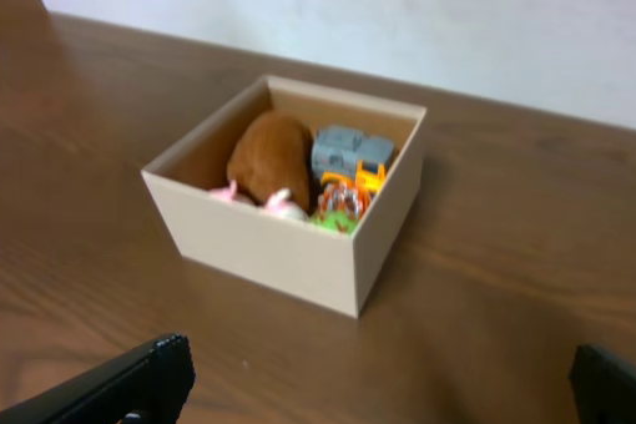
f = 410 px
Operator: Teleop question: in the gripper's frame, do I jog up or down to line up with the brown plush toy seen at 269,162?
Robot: Down
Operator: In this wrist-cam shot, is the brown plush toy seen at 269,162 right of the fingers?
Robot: No
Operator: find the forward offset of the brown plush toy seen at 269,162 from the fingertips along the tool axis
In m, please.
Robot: 0.298 m
